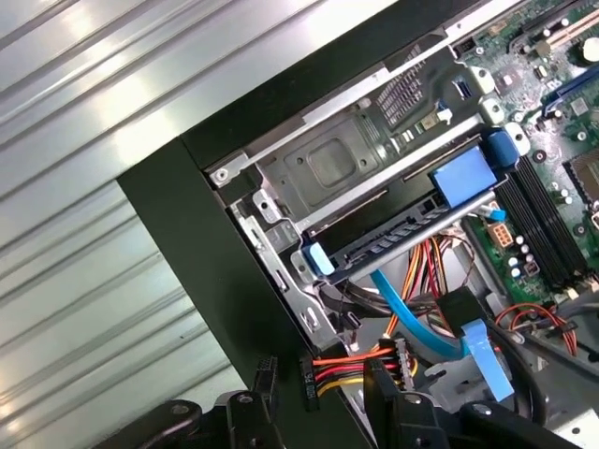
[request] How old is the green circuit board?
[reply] I can't tell the circuit board's age from a photo.
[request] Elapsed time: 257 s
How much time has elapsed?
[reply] 257 seconds
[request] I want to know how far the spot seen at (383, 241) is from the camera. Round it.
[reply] Roughly 0.19m.
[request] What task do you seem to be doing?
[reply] I seem to be working on the parts or cables inside an open desktop computer.
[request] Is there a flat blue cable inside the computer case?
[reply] Yes, a flat blue cable runs through the inside of the case.
